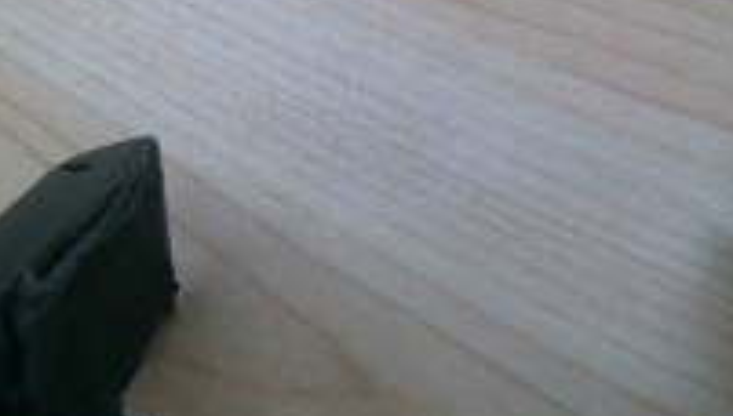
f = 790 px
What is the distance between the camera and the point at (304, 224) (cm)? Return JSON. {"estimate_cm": 11.1}
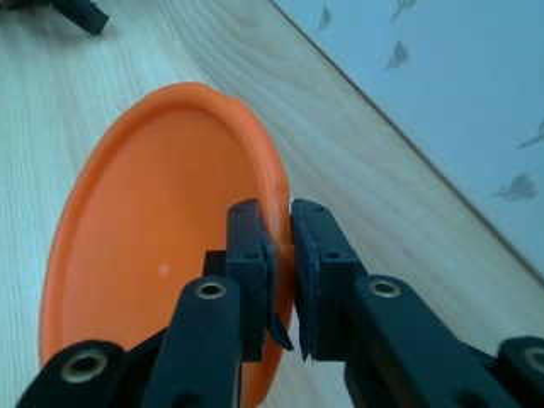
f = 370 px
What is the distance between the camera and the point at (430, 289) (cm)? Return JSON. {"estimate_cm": 18.5}
